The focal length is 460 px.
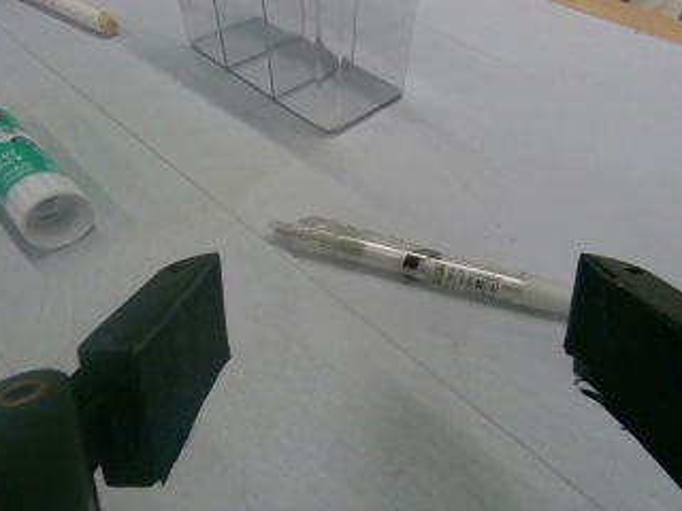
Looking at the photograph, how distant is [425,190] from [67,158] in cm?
16.4

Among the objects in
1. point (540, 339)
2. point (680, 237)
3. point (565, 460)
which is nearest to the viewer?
point (565, 460)

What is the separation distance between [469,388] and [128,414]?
4.35 inches

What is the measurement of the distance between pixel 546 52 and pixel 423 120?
11.6 cm

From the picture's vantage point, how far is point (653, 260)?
0.602 feet

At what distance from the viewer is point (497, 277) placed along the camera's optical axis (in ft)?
0.54

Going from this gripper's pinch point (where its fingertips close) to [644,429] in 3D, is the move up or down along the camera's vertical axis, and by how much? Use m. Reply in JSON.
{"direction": "down", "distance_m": 0.023}

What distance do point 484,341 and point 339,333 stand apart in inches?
1.97

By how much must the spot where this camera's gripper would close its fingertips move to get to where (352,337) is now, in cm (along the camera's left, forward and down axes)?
(0.8, 4.6, 2.2)

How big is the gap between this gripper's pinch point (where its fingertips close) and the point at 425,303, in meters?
0.06

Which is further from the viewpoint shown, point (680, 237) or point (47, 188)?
point (680, 237)

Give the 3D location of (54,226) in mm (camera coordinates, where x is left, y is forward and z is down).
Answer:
(107, 176, -11)

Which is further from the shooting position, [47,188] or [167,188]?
[167,188]

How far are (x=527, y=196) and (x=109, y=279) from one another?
0.17 meters

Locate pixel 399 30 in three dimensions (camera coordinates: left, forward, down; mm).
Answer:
(-28, 220, -108)

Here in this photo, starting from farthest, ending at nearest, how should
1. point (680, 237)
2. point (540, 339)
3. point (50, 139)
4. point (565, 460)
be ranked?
point (50, 139), point (680, 237), point (540, 339), point (565, 460)

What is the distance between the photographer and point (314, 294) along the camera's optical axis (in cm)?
16.9

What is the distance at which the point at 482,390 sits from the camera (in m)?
0.15

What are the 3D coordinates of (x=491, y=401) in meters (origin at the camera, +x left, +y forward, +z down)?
(-0.048, 0.145, 0.046)

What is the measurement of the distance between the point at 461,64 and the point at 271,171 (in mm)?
143

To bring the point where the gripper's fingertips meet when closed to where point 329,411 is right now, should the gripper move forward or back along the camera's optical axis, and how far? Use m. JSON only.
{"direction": "forward", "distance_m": 0.030}

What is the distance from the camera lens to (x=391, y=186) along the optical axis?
0.21 metres

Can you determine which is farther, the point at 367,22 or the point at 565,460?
the point at 367,22

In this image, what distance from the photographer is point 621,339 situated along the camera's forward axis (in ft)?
0.26

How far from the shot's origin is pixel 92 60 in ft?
0.89

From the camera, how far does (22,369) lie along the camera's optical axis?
0.488 feet

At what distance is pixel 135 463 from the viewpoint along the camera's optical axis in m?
0.07
